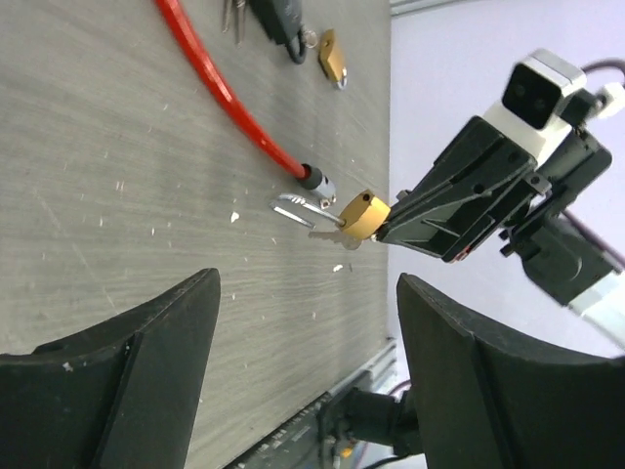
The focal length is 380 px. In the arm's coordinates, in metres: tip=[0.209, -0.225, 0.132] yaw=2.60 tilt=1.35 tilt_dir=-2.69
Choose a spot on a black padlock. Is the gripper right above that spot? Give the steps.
Black padlock: at (278, 17)
Where the gripper would land: (92, 273)
Error right in the image ≈ 0.136 m
Error up in the image ≈ 0.216 m
Image right, in the arm's axes = (cos(yaw), sin(yaw)) = (cos(2.60), sin(2.60)) = (-0.857, 0.516)
Image up, in the arm's axes = (-sin(yaw), cos(yaw)) = (-0.516, -0.857)
Move = error right × image right + error up × image up = 0.136 × (-0.857, 0.516) + 0.216 × (-0.516, -0.857) = (-0.228, -0.115) m
Goal = tip + move = (0.209, -0.225) + (-0.228, -0.115) = (-0.019, -0.340) m
Length of the move = √((-0.228)² + (-0.115)²) = 0.255 m
Lined up (within 0.02 m)? 0.255 ≥ 0.02, so no
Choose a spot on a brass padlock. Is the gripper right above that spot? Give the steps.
Brass padlock: at (330, 54)
Where the gripper would land: (92, 273)
Error right in the image ≈ 0.268 m
Error up in the image ≈ 0.253 m
Image right, in the arm's axes = (cos(yaw), sin(yaw)) = (cos(2.60), sin(2.60)) = (-0.857, 0.516)
Image up, in the arm's axes = (-sin(yaw), cos(yaw)) = (-0.516, -0.857)
Move = error right × image right + error up × image up = 0.268 × (-0.857, 0.516) + 0.253 × (-0.516, -0.857) = (-0.360, -0.079) m
Goal = tip + move = (0.209, -0.225) + (-0.360, -0.079) = (-0.151, -0.304) m
Length of the move = √((-0.360)² + (-0.079)²) = 0.369 m
Lined up (within 0.02 m)? 0.369 ≥ 0.02, so no
